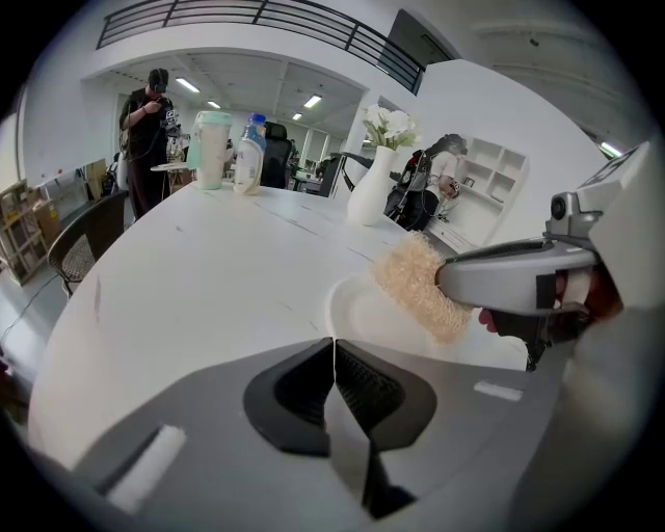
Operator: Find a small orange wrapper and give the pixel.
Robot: not in view
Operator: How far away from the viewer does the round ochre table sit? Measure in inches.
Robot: not in the image
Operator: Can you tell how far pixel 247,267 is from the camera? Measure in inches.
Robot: 6.5 inches
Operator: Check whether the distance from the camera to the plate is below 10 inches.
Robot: yes
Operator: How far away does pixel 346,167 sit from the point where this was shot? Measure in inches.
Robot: 74.7 inches
